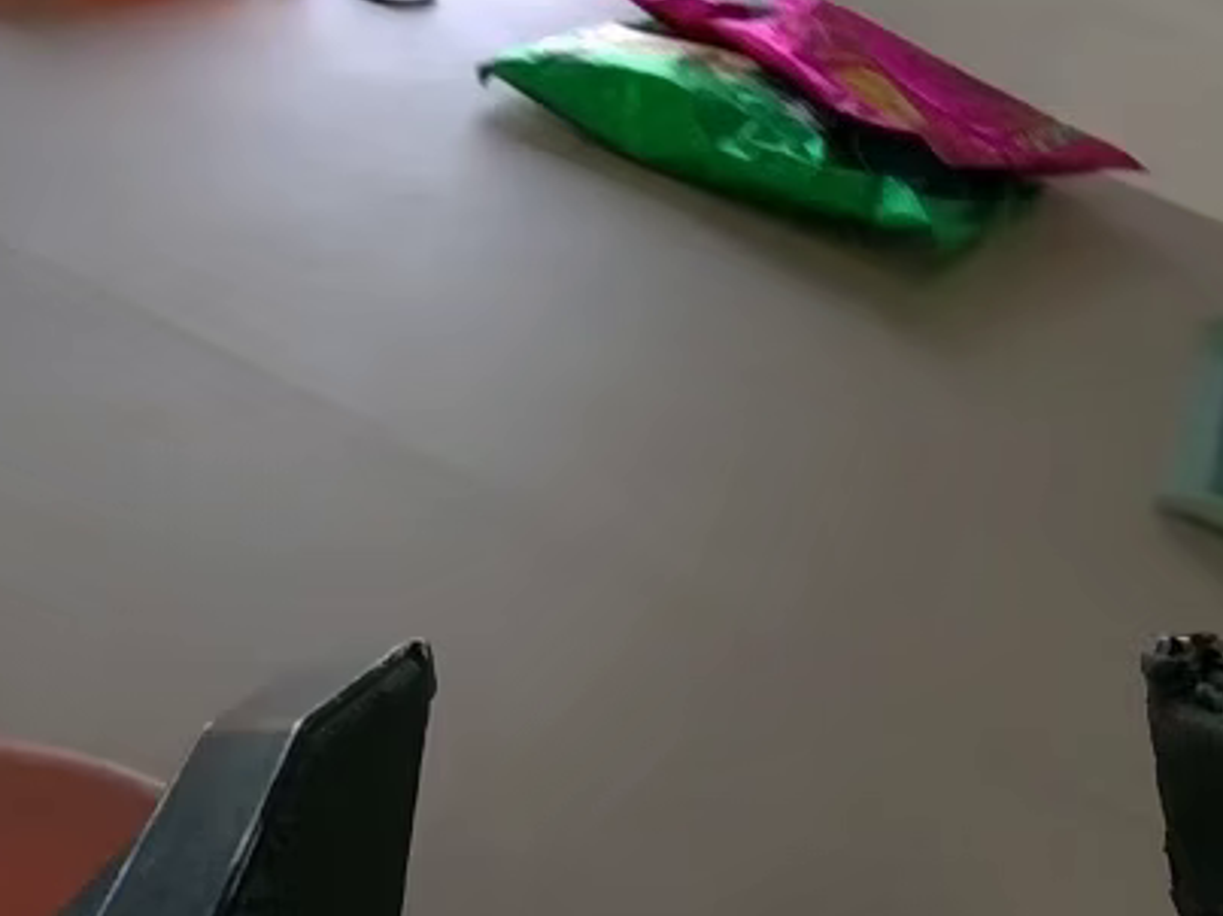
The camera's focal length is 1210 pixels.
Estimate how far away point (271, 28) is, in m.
0.483
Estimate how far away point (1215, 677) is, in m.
0.091
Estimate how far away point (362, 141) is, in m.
0.425
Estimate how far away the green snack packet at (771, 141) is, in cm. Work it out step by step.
True size ~ 18.6 cm
Endpoints: (533, 46), (984, 226)
Size in pixels = sqrt((984 - 533)**2 + (226 - 46)**2) = 486 px
Distance = focal length * true size / size in pixels = 1210 * 18.6 / 486 = 46.3 cm
